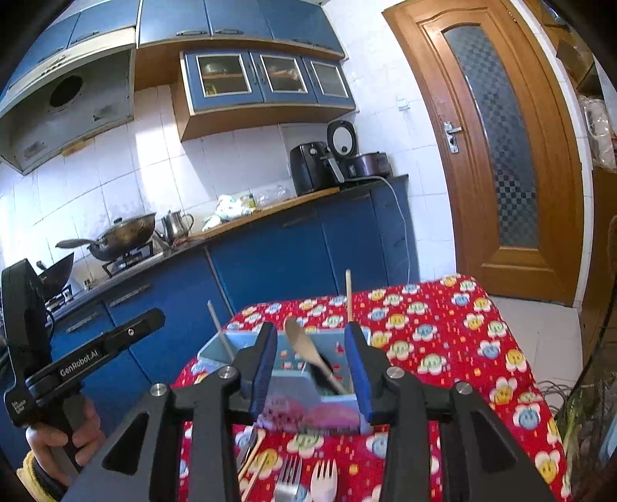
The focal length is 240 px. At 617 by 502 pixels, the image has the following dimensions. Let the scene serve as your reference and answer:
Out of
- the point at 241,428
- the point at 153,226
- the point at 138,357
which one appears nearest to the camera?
the point at 241,428

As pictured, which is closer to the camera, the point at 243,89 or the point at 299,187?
the point at 243,89

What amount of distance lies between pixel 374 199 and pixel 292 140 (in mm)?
695

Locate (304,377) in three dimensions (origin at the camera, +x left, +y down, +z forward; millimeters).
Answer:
(4, 92, 186)

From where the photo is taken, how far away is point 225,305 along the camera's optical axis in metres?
0.744

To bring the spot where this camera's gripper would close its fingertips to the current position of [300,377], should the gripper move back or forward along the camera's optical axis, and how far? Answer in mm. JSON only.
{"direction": "forward", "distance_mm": 57}

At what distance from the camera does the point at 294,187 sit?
4.305ft

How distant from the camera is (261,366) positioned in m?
0.083

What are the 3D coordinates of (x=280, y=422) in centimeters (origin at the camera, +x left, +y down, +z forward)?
(3.2, 17.6, 22.7)

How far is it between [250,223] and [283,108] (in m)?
0.766

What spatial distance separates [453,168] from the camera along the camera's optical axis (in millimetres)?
1038

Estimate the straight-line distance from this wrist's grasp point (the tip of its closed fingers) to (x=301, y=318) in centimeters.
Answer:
36.2

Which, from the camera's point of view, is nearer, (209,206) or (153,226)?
(153,226)

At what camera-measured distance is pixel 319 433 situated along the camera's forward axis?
0.220 metres

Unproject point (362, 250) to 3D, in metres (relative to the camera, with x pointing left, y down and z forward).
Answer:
(-0.260, -0.089, 1.141)

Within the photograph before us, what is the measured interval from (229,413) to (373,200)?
4.008ft

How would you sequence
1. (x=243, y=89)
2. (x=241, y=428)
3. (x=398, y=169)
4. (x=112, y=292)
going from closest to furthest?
(x=241, y=428), (x=112, y=292), (x=243, y=89), (x=398, y=169)

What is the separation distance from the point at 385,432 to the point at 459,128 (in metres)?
1.336

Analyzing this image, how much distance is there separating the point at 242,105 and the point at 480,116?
119.0 centimetres

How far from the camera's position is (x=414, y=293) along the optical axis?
44.2 cm

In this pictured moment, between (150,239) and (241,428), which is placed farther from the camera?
(150,239)

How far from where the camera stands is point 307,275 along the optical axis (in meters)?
0.944

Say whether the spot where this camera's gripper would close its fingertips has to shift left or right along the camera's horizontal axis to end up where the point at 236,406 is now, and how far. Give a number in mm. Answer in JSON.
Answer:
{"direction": "left", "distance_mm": 24}

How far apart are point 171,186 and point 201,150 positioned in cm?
26.4

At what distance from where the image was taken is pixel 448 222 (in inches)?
49.07

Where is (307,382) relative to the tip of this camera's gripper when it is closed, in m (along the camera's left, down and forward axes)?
(0.002, 0.061, 0.058)

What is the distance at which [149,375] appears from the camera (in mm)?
585
